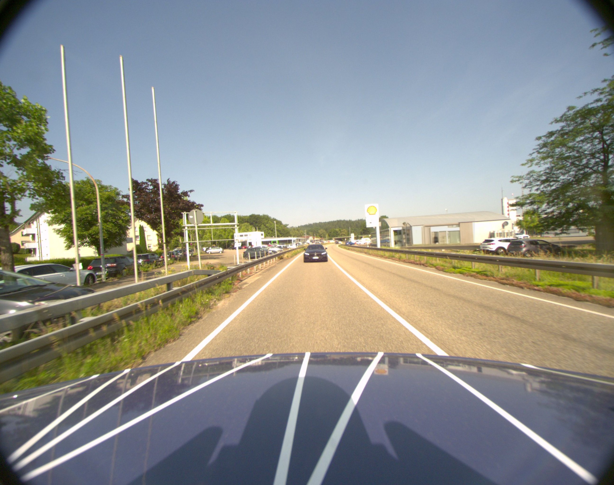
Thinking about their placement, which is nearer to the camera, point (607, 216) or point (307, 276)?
point (307, 276)

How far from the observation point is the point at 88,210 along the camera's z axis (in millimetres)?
29839

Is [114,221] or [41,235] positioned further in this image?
[41,235]

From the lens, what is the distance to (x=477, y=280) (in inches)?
328

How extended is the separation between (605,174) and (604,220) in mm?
3706

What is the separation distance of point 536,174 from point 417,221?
24498 millimetres

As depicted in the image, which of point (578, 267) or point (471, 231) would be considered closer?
point (578, 267)

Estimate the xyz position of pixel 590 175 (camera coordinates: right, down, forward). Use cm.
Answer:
(2270, -557, 1735)

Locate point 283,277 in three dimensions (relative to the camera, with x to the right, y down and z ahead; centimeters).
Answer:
(-124, 161, 1076)

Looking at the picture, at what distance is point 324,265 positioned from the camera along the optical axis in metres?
15.3

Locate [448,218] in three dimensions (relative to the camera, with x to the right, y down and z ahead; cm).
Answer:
(2739, -507, 4220)

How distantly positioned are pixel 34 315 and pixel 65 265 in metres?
26.3

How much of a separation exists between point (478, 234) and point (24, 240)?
378ft

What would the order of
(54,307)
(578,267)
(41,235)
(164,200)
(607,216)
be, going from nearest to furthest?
(54,307)
(578,267)
(607,216)
(164,200)
(41,235)

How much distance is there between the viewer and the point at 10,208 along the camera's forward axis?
697cm

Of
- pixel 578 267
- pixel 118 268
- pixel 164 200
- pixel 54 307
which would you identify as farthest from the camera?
pixel 164 200

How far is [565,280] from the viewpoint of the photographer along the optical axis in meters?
6.77

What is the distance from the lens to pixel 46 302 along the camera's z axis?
438cm

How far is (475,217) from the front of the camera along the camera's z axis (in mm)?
41297

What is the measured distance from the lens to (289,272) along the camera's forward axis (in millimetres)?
12319

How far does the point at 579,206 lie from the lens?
17820 mm

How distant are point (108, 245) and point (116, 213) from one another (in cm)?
521

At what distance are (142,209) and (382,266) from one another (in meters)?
24.3
